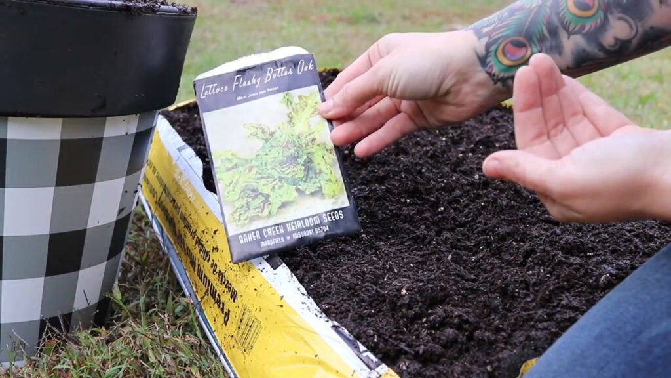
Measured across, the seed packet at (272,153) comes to 8.1 cm.
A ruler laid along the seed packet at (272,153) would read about 13.2 cm.
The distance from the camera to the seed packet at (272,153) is 62.0 cm.
